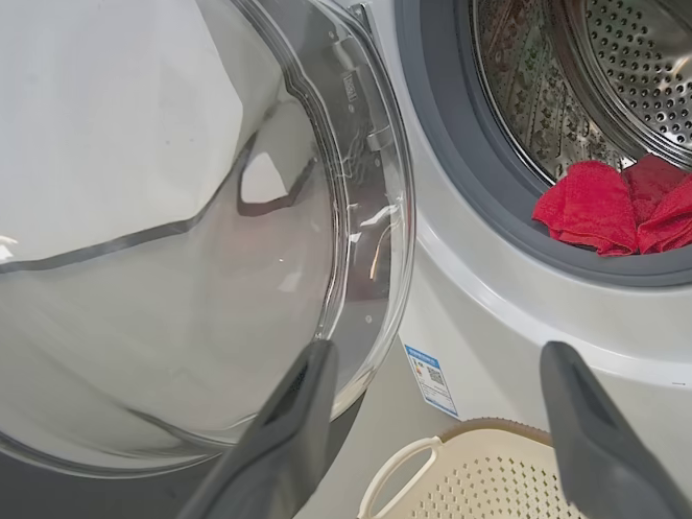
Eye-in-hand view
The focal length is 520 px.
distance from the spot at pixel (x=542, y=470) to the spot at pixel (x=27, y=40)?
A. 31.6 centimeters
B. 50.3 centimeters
B. 50.3 centimeters

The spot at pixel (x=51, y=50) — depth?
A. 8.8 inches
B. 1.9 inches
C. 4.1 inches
A. 8.8 inches

